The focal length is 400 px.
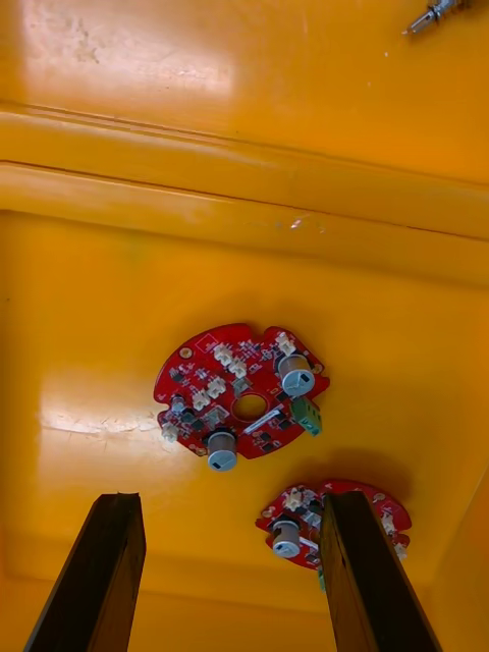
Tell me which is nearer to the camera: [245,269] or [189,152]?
[189,152]

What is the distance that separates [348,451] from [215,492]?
8.7cm

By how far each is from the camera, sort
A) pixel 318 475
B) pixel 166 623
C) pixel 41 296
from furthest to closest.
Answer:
pixel 166 623 > pixel 318 475 > pixel 41 296

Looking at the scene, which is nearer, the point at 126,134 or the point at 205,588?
the point at 126,134

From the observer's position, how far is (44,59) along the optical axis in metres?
0.172

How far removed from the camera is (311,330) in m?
0.212

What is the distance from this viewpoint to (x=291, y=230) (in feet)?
0.589

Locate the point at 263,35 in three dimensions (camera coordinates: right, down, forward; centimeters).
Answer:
(1.2, -11.8, 16.7)

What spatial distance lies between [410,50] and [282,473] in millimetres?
228

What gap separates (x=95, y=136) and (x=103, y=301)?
80mm

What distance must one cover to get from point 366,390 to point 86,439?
0.167m

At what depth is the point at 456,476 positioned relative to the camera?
24.5 cm

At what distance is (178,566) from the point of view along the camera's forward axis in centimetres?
27.9

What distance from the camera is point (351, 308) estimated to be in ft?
0.679

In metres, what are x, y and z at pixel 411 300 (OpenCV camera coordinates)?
(0.090, -0.008, 0.205)

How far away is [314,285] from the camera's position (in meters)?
0.203

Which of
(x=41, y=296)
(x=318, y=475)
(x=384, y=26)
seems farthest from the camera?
(x=318, y=475)

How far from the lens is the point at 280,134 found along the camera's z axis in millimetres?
180

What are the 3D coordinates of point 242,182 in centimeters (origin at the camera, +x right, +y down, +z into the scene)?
(0.4, -5.8, 17.3)

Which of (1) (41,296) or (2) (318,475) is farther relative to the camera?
(2) (318,475)

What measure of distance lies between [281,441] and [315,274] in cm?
10.1

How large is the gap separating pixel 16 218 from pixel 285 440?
0.187 meters

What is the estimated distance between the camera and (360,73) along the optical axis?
171 millimetres
